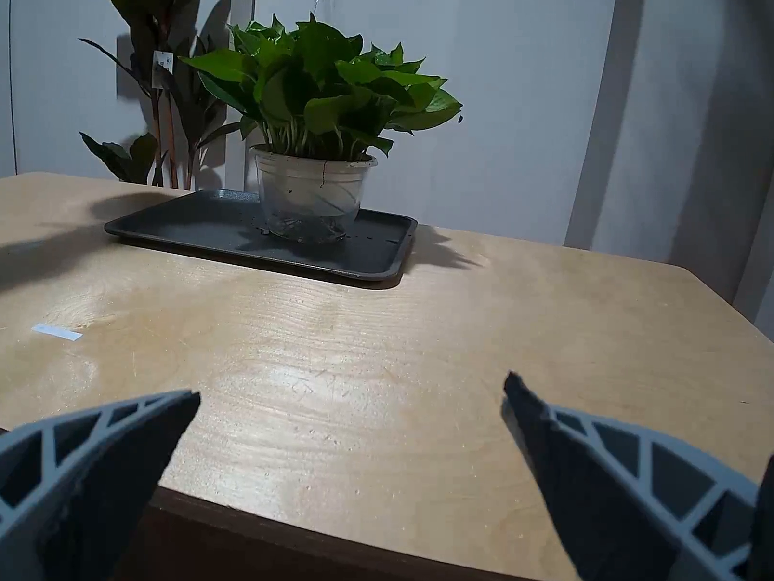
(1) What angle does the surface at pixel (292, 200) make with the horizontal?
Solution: approx. 76 deg
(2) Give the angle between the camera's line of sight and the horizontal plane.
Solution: approx. 23 deg
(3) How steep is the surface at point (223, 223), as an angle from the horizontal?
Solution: approx. 1 deg
